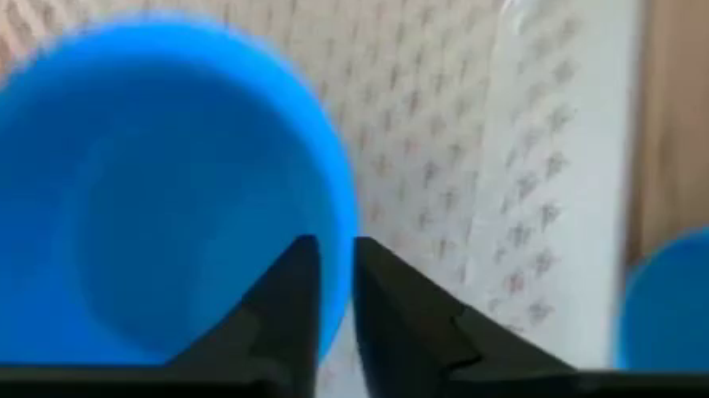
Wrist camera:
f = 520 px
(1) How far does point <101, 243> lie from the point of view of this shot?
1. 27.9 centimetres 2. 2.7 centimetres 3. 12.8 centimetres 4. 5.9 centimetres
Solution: 3.
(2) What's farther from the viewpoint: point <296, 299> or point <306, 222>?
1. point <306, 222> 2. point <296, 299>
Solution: 1.
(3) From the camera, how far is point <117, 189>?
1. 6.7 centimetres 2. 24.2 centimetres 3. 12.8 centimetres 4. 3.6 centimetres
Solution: 3.
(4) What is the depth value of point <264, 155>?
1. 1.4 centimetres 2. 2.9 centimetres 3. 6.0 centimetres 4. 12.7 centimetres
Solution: 4.
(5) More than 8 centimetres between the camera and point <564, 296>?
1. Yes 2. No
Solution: 1.
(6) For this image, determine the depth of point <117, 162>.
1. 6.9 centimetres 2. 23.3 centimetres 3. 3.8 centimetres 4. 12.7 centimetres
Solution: 4.
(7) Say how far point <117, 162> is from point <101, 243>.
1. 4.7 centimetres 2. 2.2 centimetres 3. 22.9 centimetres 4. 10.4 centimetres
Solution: 2.
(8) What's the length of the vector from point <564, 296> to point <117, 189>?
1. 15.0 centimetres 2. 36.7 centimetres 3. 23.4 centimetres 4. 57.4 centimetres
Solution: 1.
